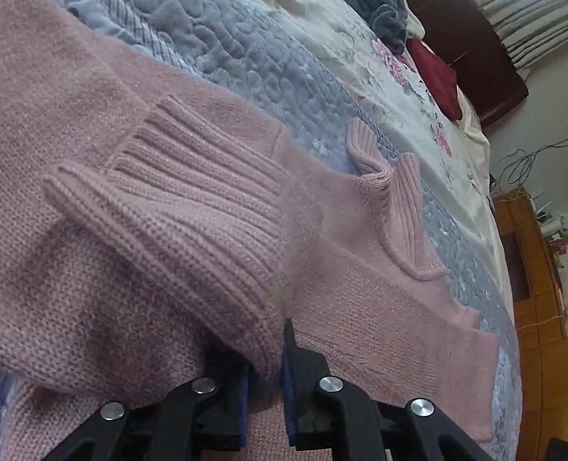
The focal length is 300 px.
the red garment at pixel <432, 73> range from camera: 0.886m.
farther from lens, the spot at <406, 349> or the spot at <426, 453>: The spot at <406, 349>.
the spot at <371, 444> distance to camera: 0.050m.
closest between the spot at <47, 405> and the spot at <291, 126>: The spot at <47, 405>.
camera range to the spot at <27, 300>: 0.055m.
